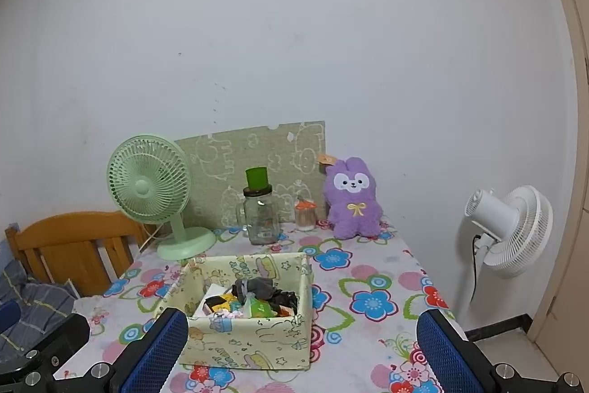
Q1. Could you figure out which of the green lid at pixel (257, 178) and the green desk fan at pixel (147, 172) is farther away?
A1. The green lid.

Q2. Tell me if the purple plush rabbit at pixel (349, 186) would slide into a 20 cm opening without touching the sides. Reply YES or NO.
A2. YES.

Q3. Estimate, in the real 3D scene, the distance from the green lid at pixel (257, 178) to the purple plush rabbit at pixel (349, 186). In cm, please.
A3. 22.7 cm.

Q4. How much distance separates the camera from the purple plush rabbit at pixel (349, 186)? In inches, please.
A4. 26.7 in.

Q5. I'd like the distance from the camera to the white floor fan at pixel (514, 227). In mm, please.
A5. 611 mm.

